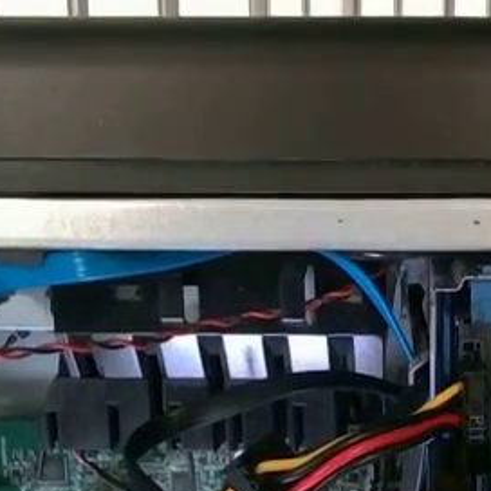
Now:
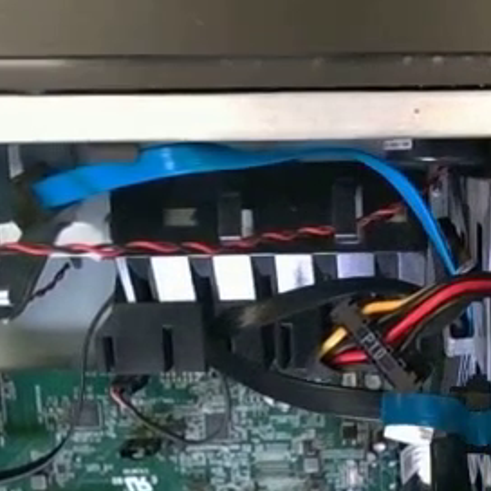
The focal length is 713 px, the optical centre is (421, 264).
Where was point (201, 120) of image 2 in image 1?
[105, 226]
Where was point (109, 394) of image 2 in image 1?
[71, 452]
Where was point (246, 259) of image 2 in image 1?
[192, 338]
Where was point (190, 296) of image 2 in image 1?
[136, 373]
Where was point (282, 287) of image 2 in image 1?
[232, 369]
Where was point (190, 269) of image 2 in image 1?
[134, 348]
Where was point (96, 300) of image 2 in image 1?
hidden
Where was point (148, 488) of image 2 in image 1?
out of view
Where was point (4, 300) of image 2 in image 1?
out of view
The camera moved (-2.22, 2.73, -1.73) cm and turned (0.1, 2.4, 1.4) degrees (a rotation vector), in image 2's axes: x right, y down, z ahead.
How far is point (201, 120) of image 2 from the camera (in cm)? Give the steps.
In image 1: (105, 226)
Lens distortion: small
With the camera's turn undone = (105, 226) rotated by (-0.1, -2.4, -1.4) degrees = (68, 235)
Parallax in x = 68 - 201 = -133 px
Pixels from centre = 68 - 421 = -353 px
Depth = (focal length * move right - pixels from centre * move ahead) / parallax = (713 * (-2.22) - (-353) * (-1.73)) / (-133) = (-1582.86 - 610.69) / (-133) = -2193.55 / (-133) = 16.5 cm
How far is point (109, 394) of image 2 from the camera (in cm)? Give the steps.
In image 1: (71, 452)
Lens distortion: small
With the camera's turn undone = (71, 452) rotated by (-0.1, -2.4, -1.4) degrees = (38, 466)
Parallax in y = 466 - 394 = 72 px
Pixels from centre = 466 - 264 = 202 px
Depth = (focal length * move down - pixels from centre * move ahead) / parallax = (713 * 2.73 - 202 * (-1.73)) / 72 = (1946.49 - (-349.46)) / 72 = 2295.95 / 72 = 31.9 cm
